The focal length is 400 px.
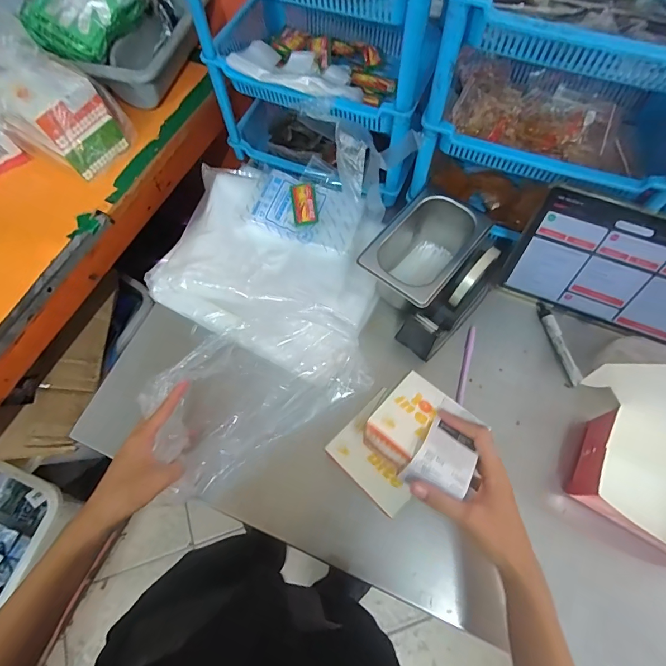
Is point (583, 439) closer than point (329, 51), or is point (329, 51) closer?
point (583, 439)

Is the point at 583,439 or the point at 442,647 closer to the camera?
the point at 583,439

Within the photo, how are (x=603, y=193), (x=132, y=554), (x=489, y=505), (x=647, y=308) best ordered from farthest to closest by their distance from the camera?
(x=132, y=554) > (x=647, y=308) > (x=603, y=193) > (x=489, y=505)

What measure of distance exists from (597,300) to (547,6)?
35.8cm

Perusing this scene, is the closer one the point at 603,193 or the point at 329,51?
the point at 603,193

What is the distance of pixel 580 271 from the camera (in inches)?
21.21

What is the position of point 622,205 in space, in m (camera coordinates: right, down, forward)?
(0.344, -0.152, 0.473)

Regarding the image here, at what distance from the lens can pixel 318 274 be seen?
1.946 ft

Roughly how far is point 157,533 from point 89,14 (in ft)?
4.36

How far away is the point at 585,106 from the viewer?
1.681 ft

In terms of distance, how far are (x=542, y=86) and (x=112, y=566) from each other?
62.14 inches

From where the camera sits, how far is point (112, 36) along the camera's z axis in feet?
2.41

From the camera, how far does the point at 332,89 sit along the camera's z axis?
0.50 metres

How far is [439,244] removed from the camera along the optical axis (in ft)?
2.07

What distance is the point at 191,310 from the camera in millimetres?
583

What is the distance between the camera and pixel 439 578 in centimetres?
46.5

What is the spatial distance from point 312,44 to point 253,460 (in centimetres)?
61.5

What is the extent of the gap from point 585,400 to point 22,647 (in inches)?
25.39

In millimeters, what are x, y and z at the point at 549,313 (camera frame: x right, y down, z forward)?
(311, -28, 571)

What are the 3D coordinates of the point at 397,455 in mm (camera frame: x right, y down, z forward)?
(64, 122, 396)

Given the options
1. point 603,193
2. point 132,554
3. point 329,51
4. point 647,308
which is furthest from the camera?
point 132,554

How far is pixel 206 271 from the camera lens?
575 millimetres

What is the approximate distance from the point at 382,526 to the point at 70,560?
1.082 feet
